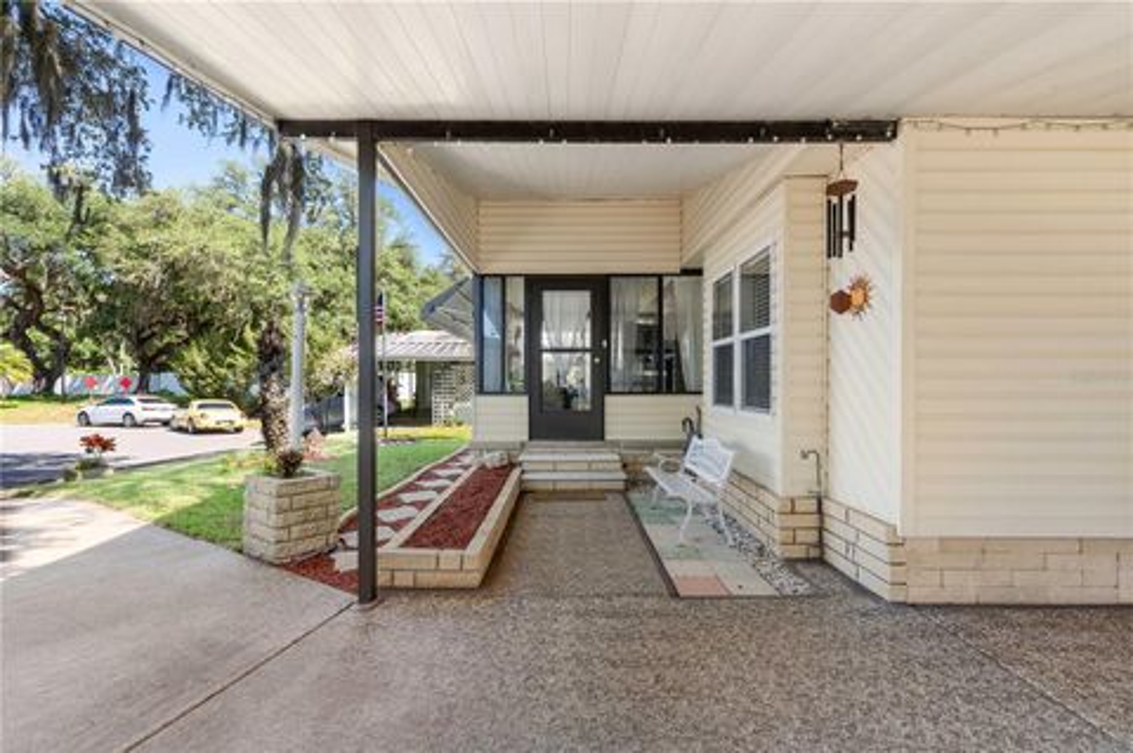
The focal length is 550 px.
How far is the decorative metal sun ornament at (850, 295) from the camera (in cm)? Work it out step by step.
Edge pixels: (829, 296), (871, 295)
Physical size: about 29.1 cm
Size in pixels = sqrt((871 - 829)^2 + (296 - 295)^2) = 42 px
Depth = focal length * physical size / size in pixels = 550 * 29.1 / 42 = 381.1 cm
